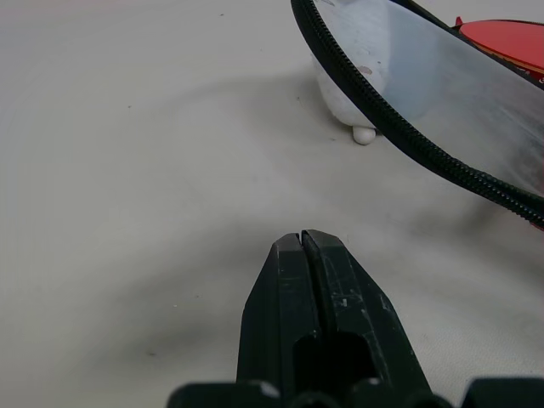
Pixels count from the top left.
The point at x=362, y=141 is how far from the point at x=504, y=363 in m? Answer in JSON. -> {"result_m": 0.130}
which is nearer, the point at x=367, y=132 or the point at x=291, y=291
Answer in JSON. -> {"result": "point at x=291, y=291"}
Which sits further from the lens, the point at x=322, y=254 or the point at x=504, y=363? Answer in JSON. -> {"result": "point at x=504, y=363"}
